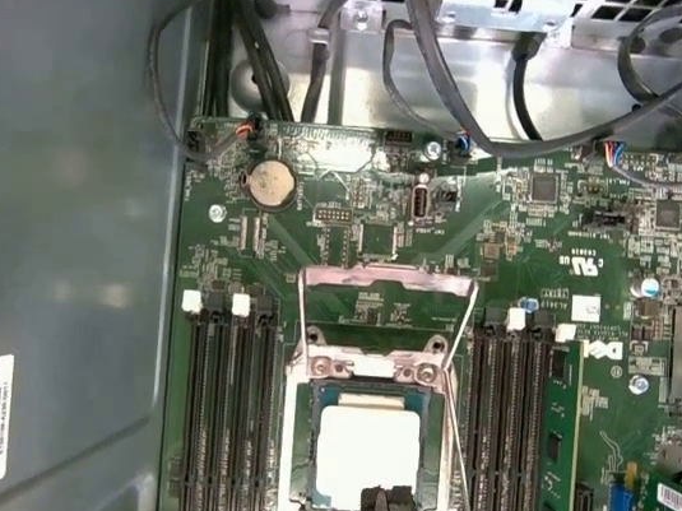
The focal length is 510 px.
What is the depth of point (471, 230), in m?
0.228
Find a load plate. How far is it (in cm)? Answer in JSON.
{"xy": [391, 295], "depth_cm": 22.6}
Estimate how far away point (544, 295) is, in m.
0.228
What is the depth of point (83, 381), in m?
0.157
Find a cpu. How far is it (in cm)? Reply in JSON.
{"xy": [366, 453], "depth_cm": 21.6}
